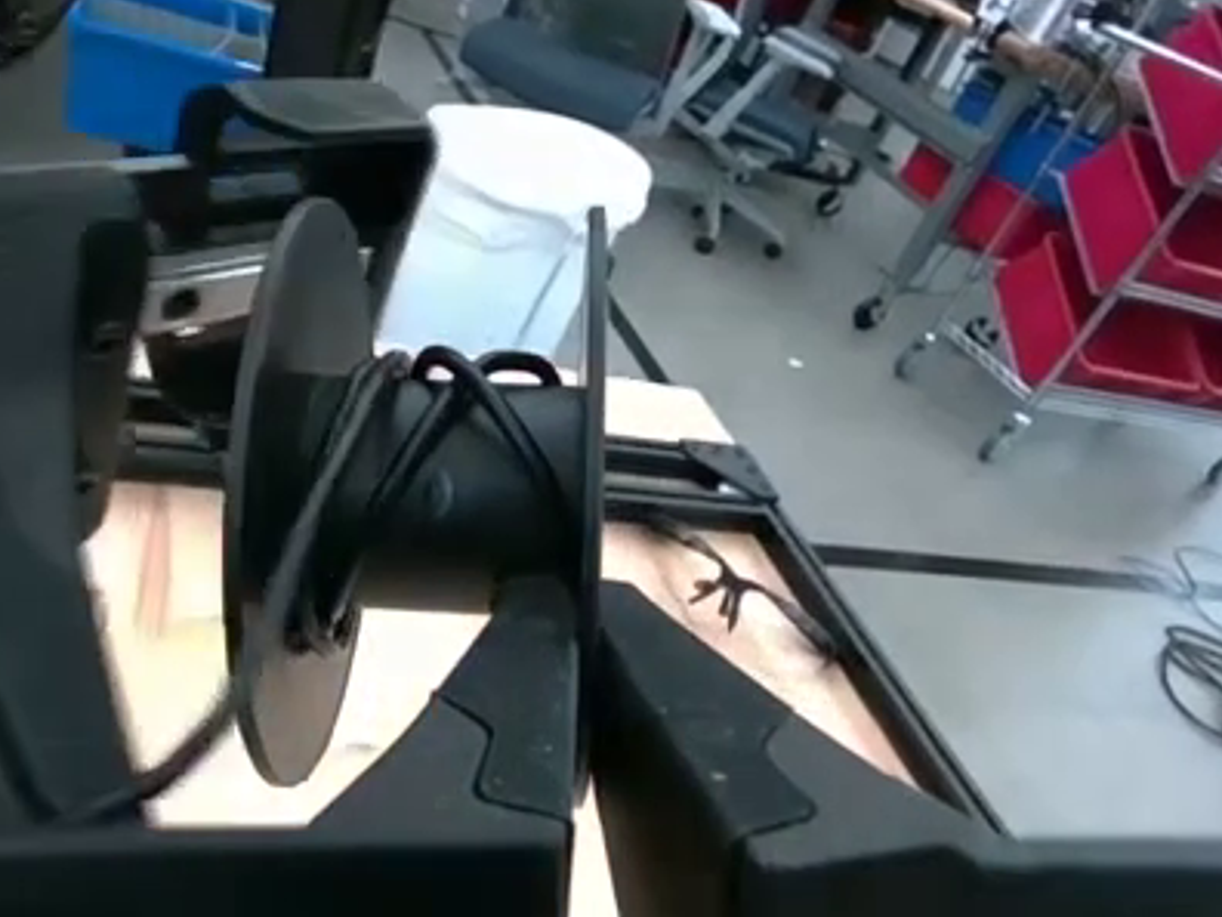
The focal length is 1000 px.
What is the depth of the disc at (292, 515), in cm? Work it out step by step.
Actual span ≈ 7.0 cm
Edge pixels: (276, 782), (311, 203)
Span in pixels = √((311 - 276)² + (782 - 203)²) = 580 px
Distance = focal length × actual span / span in pixels = 1000 × 7.0 / 580 = 12.1 cm
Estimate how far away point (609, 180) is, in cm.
179.8
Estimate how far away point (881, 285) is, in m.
3.797
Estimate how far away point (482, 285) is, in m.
1.796
